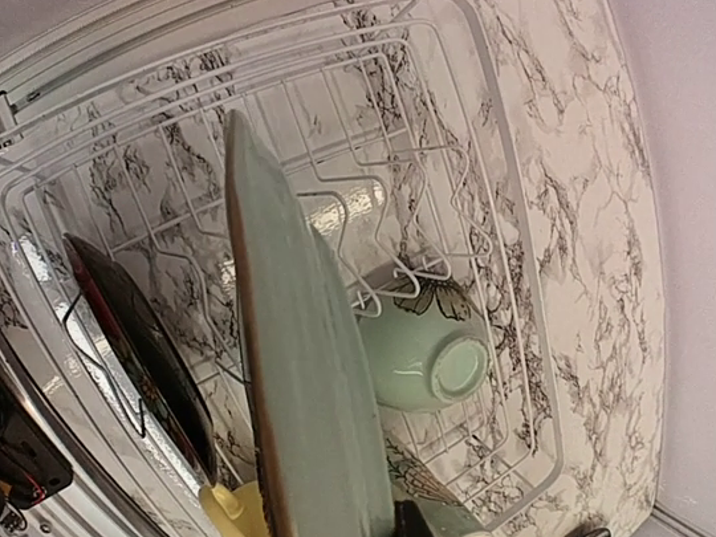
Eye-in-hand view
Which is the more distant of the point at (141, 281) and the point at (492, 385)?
point at (492, 385)
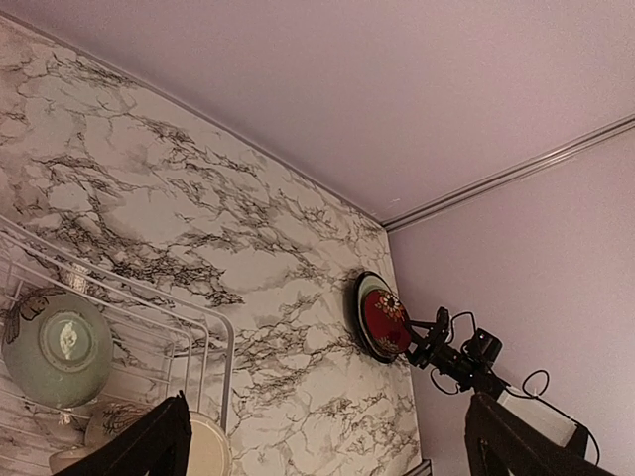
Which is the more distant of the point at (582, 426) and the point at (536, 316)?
point at (536, 316)
